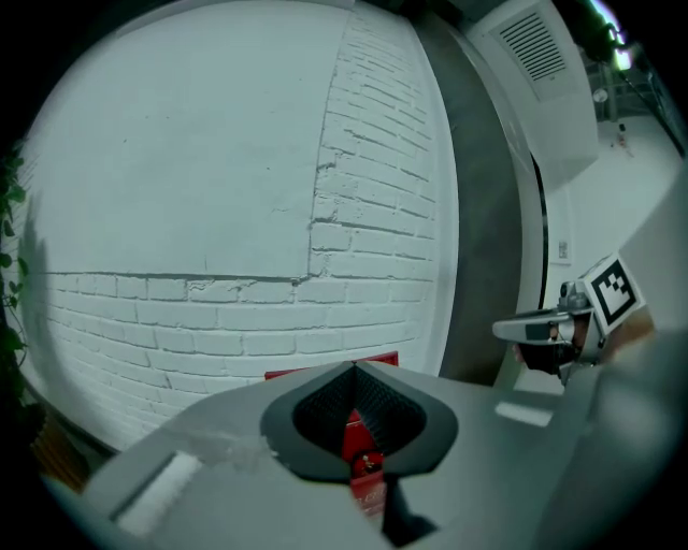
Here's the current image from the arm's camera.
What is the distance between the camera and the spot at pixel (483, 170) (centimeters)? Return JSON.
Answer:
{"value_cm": 34.5}
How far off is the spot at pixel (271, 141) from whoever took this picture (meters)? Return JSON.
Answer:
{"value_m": 0.277}
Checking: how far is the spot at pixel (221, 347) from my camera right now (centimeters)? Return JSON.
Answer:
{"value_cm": 29.4}
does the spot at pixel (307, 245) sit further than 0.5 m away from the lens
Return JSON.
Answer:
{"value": false}
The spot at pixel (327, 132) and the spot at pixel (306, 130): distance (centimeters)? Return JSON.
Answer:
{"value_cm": 5.0}
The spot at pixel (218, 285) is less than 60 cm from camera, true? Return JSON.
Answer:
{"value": true}
